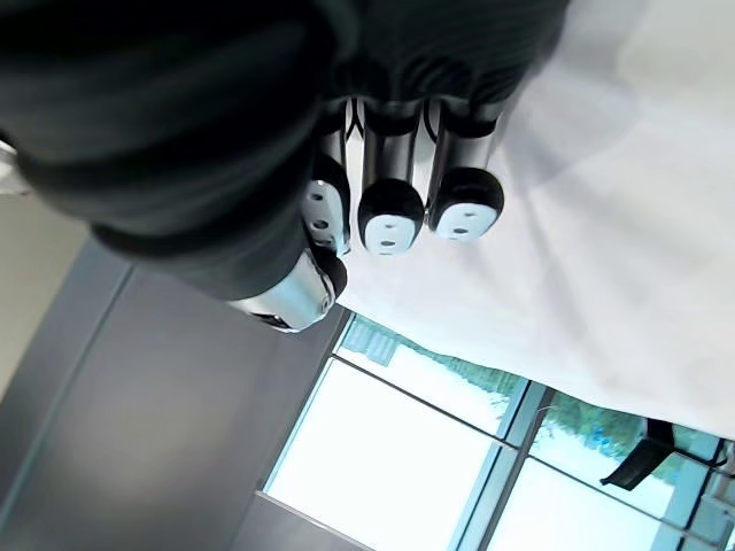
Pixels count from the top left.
closer to viewer the spot at pixel <256, 413> vs the spot at pixel <650, 167>: the spot at pixel <650, 167>
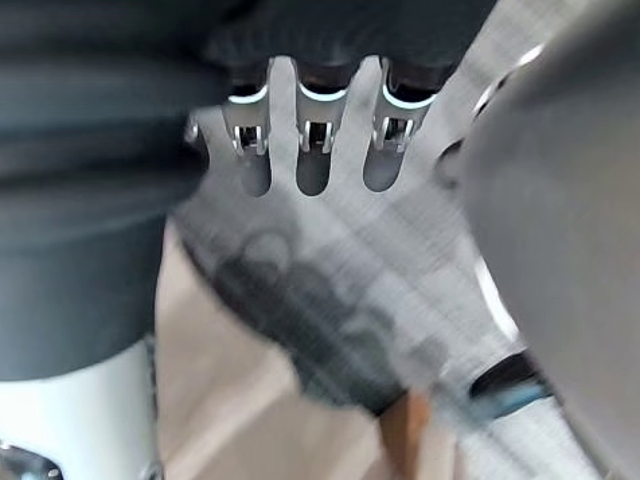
closer to viewer the spot at pixel <171, 191> vs the spot at pixel <612, 221>: the spot at pixel <171, 191>
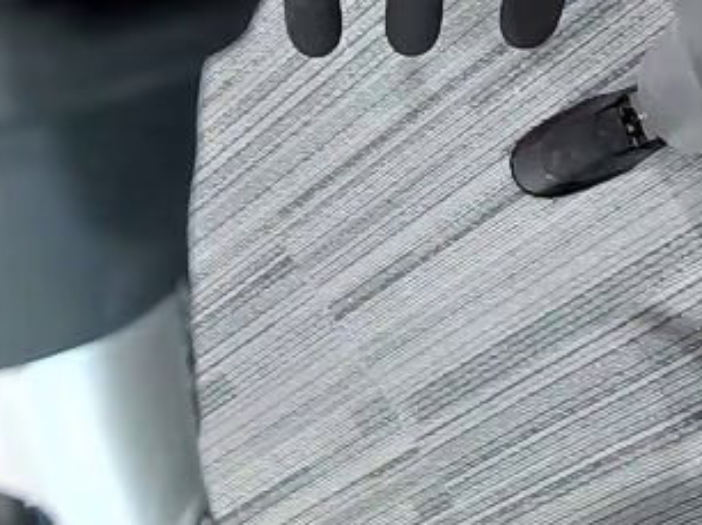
closer to viewer the spot at pixel <627, 290> vs the spot at pixel <258, 269>: the spot at pixel <627, 290>
